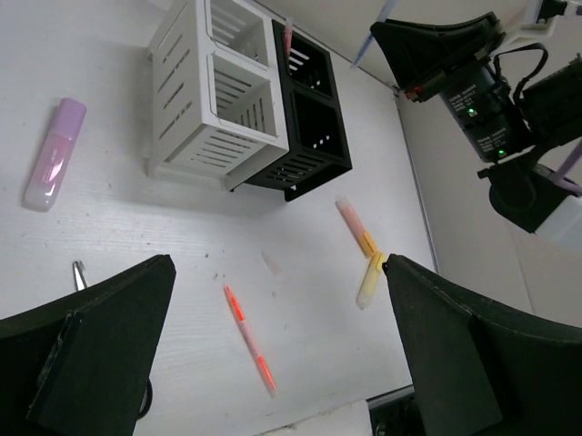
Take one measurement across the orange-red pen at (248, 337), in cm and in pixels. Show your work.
Physical size ≈ 14.5 cm
Edge pixels: (225, 286), (275, 394)
Apparent size = √((275 − 225)² + (394 − 286)²) = 119 px
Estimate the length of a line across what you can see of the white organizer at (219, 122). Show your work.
Physical size ≈ 14.9 cm
Edge pixels: (153, 94), (280, 95)
Apparent size = √((280 − 153)² + (95 − 94)²) = 127 px
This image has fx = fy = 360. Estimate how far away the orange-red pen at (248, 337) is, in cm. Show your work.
Distance from the camera = focal length × physical size ÷ apparent size = 360 × 14.5 ÷ 119 = 43.9 cm
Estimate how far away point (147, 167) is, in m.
0.412
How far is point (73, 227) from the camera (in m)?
0.343
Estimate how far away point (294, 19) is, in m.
0.733
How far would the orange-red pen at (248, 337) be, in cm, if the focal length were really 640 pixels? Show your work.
Distance from the camera = focal length × physical size ÷ apparent size = 640 × 14.5 ÷ 119 = 78.0 cm
